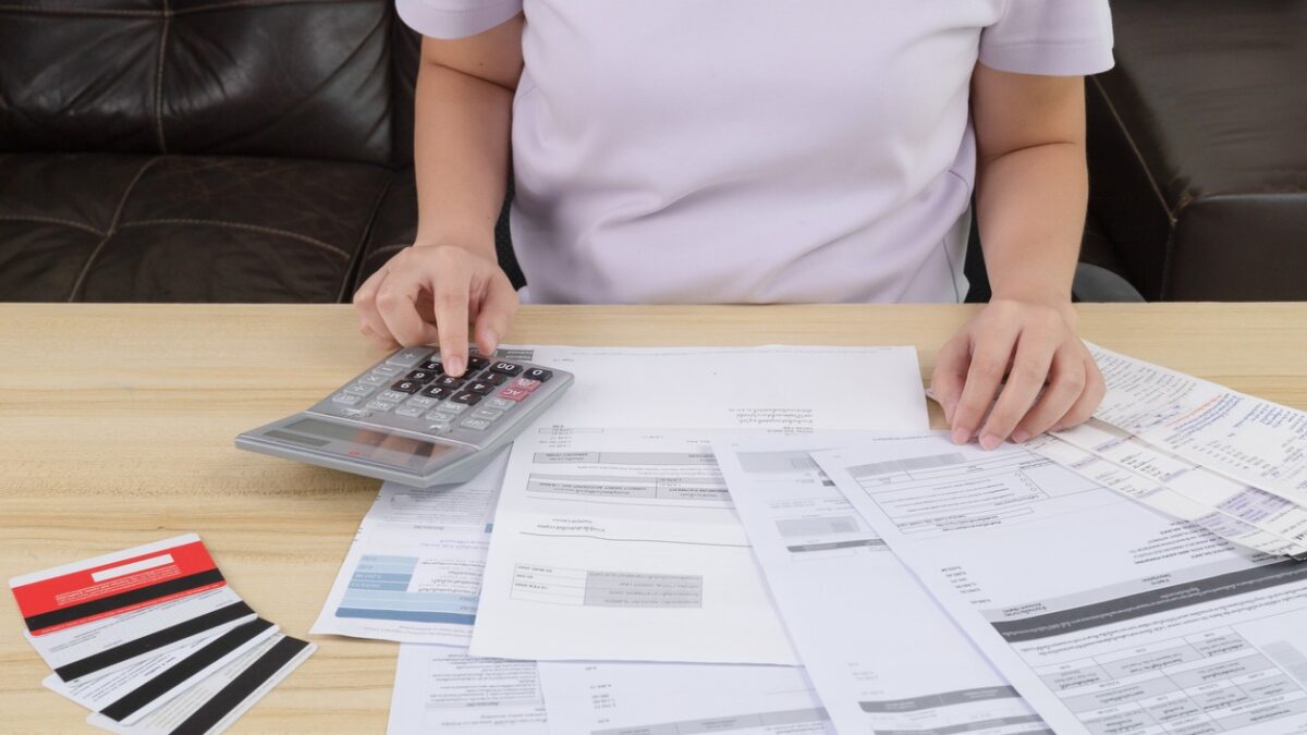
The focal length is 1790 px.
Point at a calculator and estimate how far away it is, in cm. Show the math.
Location: (414, 417)
Endpoints: (236, 446), (566, 389)
Apparent span = sqrt((566 - 236)**2 + (446 - 389)**2) = 335 px
Physical span ~ 18.0 cm
Distance = focal length * physical span / apparent span = 1790 * 18.0 / 335 = 96.2 cm
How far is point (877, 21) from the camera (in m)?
1.092
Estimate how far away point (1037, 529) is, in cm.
88.5
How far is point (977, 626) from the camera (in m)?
0.817
